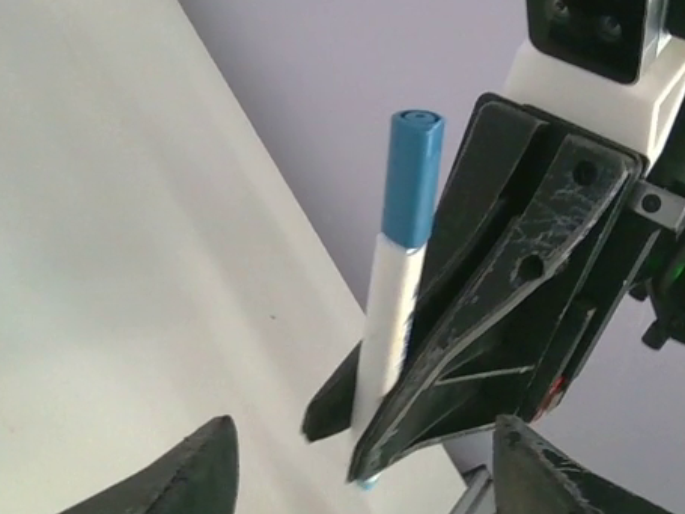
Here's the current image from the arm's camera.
What does the blue cap @ (414,125) measure lengthwise? (Unit: cm) 3.1
To pick up the blue cap @ (414,125), how wide is it across? (Unit: cm) 1.1
